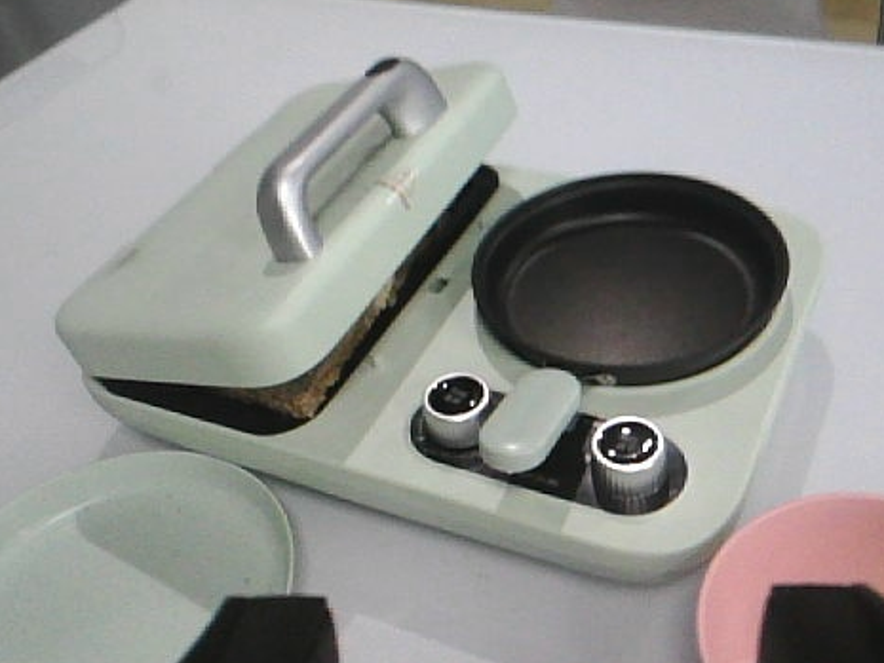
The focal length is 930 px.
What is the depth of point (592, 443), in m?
0.406
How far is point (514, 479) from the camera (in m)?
0.418
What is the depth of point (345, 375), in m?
0.479
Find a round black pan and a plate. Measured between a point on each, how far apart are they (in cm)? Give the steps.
Round black pan: pixel (637, 278), depth ≈ 51.2 cm
Plate: pixel (80, 591), depth ≈ 46.8 cm
Offset in the image plane ≈ 32.5 cm
Depth offset = 51.2 − 46.8 = 4.4 cm
Total distance = √(offset in the image plane² + depth offset²) = √(32.5² + 4.4²) = 32.8 cm
